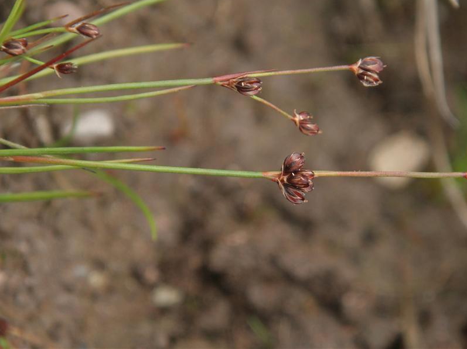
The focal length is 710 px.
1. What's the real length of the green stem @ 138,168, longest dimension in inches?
1.6 in.
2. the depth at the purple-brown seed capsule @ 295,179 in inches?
4.2 in.
